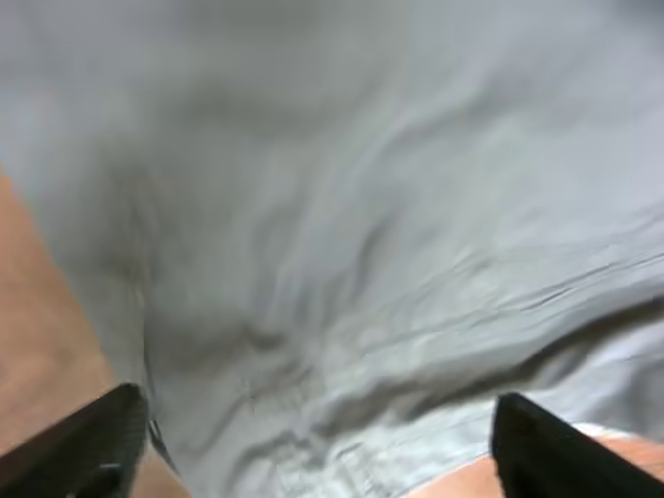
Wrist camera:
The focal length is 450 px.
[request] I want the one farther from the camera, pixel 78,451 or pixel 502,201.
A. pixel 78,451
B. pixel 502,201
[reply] B.
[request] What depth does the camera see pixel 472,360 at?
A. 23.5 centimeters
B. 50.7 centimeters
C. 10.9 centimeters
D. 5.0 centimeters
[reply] A.
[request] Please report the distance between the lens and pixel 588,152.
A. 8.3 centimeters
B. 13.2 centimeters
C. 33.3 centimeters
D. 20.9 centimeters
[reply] D.
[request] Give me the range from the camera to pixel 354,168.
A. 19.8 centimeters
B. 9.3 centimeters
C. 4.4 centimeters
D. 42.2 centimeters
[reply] A.
